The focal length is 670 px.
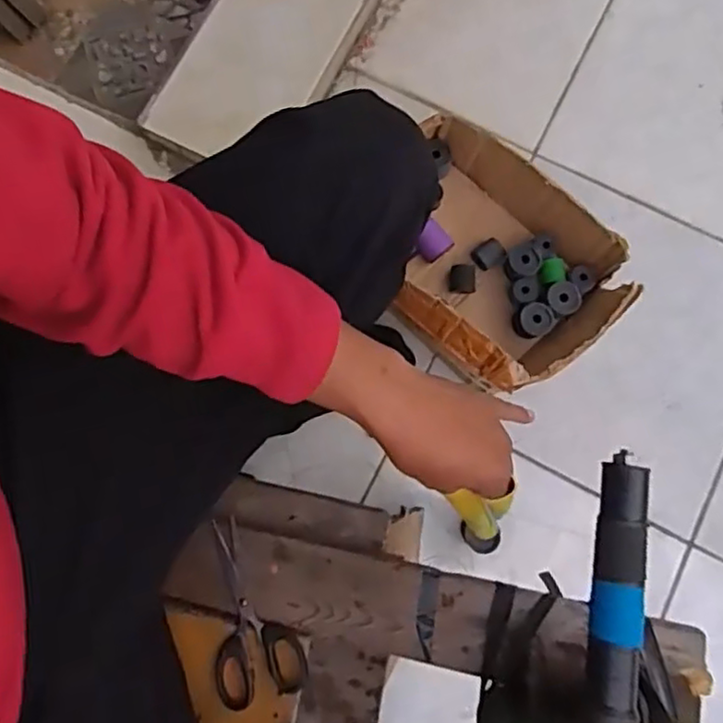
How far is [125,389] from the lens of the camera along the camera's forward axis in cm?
52.0

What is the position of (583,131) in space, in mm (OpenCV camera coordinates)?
(334, -350, 958)

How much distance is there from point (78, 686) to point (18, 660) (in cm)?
23.6

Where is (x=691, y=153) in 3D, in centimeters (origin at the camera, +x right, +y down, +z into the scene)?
(49.0, -31.3, 94.8)

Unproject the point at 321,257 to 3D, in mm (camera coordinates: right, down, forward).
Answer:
(-29, -79, 481)

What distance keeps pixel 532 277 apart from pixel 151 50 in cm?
81.6

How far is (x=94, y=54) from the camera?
1.163m

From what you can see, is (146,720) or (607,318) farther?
(607,318)

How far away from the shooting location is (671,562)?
892 mm

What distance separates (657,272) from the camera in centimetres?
93.7

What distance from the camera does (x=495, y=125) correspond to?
94.0 cm

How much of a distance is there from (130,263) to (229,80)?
27.54 inches

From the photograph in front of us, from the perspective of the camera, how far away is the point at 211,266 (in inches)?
15.91

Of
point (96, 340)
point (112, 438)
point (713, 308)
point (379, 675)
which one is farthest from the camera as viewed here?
point (713, 308)

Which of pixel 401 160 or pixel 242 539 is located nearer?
pixel 401 160

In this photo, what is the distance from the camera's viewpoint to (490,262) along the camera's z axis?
0.911 m

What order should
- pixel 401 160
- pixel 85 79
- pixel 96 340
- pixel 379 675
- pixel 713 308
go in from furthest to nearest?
pixel 85 79 > pixel 713 308 > pixel 379 675 > pixel 401 160 > pixel 96 340

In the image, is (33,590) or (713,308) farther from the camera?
(713,308)

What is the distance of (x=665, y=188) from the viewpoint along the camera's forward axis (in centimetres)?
94.2

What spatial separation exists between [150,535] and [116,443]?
0.237 ft

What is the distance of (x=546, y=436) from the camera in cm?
94.2

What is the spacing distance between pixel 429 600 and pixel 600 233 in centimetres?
52.1

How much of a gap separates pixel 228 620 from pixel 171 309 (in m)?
0.305
